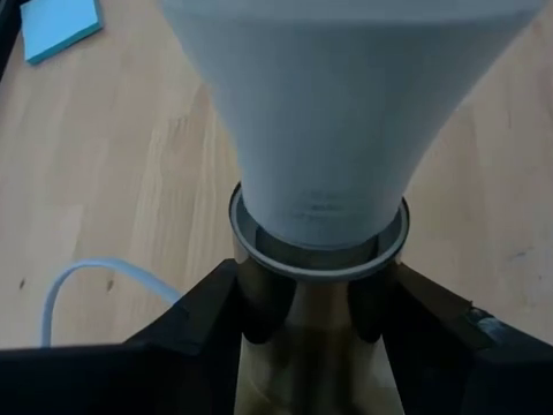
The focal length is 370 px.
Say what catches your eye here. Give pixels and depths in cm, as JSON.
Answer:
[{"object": "lightbulb", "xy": [343, 105], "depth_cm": 4.7}]

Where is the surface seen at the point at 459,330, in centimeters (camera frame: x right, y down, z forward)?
(3.2, 2.2, 6.5)

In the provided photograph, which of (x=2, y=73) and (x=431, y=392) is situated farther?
(x=2, y=73)

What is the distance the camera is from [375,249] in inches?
2.84

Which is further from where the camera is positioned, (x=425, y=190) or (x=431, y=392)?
(x=425, y=190)

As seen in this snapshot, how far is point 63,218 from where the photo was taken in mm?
262

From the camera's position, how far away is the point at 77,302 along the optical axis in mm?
237

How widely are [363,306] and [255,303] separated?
0.023 meters

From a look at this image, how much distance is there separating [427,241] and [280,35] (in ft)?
0.589

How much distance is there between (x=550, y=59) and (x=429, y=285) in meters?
0.207

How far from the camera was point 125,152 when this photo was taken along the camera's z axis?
0.880ft

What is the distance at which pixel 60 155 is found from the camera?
11.14 inches

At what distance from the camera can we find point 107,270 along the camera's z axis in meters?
0.240

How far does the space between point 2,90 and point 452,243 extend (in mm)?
376

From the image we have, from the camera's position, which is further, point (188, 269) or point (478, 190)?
point (188, 269)

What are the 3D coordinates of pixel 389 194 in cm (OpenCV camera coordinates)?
(1.9, -0.2, 6.3)

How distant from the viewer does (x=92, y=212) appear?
25.8 cm

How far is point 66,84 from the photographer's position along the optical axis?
30.7 centimetres
